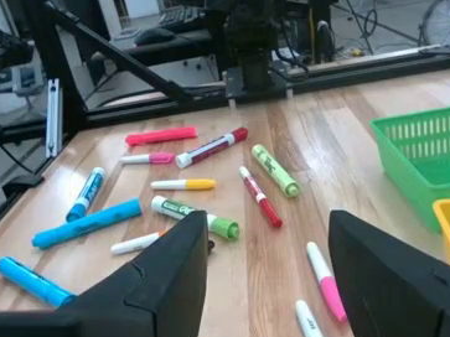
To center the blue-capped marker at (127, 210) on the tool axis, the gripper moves 13 centimetres left and 16 centimetres down.
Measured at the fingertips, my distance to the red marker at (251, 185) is 36 centimetres.
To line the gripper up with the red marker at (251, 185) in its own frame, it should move 1 centimetre right and 14 centimetres down.
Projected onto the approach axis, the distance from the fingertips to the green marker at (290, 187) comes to 31 centimetres.
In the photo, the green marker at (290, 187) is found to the right of the gripper.
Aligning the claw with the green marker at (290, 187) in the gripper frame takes 6 centimetres right and 13 centimetres down.
